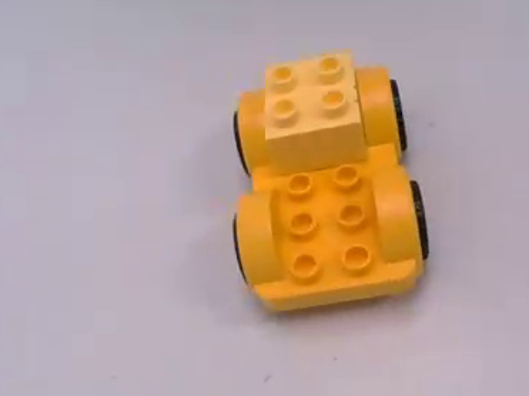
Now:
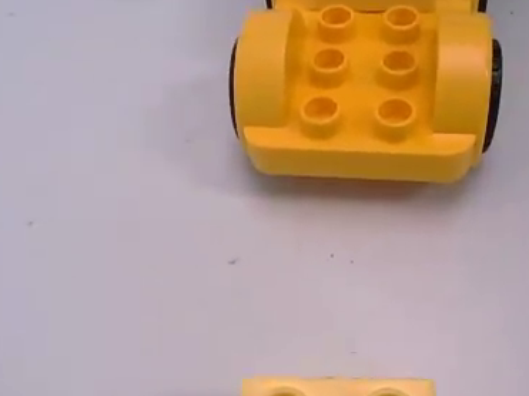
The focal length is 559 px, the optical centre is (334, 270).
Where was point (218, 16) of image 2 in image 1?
[203, 175]
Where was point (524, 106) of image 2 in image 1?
[451, 206]
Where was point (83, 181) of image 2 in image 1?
[137, 339]
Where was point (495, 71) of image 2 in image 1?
[418, 210]
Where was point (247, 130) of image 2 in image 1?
[256, 287]
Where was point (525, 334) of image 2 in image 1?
[482, 390]
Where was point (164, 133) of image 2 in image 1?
[187, 286]
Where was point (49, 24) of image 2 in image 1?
[72, 209]
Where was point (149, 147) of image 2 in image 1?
[178, 300]
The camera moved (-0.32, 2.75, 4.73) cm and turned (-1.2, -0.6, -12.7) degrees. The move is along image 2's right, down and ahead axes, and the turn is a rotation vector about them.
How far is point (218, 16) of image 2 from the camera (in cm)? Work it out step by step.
Match in image 1: (203, 175)
Lens distortion: small
Corrected for the turn = (203, 175) rotated by (1.2, 0.6, 12.7) degrees = (234, 137)
Parallax in y = 137 - 16 = 121 px
Pixels from centre = 137 - 270 = -133 px
Depth = (focal length * move down - pixels from centre * move ahead) / parallax = (559 * 2.75 - (-133) * 4.73) / 121 = (1537.25 - (-629.09)) / 121 = 2166.34 / 121 = 17.9 cm
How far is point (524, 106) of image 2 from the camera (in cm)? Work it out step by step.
Match in image 1: (451, 206)
Lens distortion: small
Corrected for the turn = (451, 206) rotated by (1.2, 0.6, 12.7) degrees = (470, 222)
Parallax in y = 222 - 106 = 116 px
Pixels from centre = 222 - 270 = -48 px
Depth = (focal length * move down - pixels from centre * move ahead) / parallax = (559 * 2.75 - (-48) * 4.73) / 116 = (1537.25 - (-227.04)) / 116 = 1764.29 / 116 = 15.2 cm
